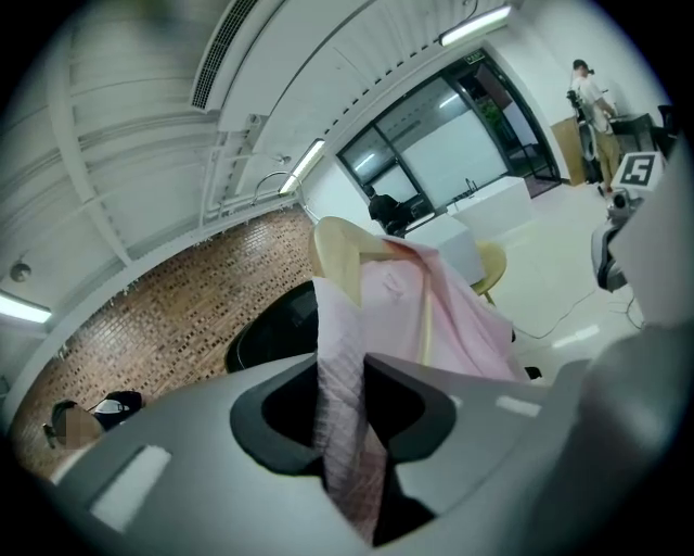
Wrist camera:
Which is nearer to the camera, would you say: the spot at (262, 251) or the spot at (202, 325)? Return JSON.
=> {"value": "spot at (202, 325)"}
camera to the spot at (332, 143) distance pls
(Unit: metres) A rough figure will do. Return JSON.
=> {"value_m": 2.6}
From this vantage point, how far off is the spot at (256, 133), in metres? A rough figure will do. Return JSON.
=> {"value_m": 1.4}
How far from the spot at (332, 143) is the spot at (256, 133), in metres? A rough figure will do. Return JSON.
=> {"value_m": 1.6}
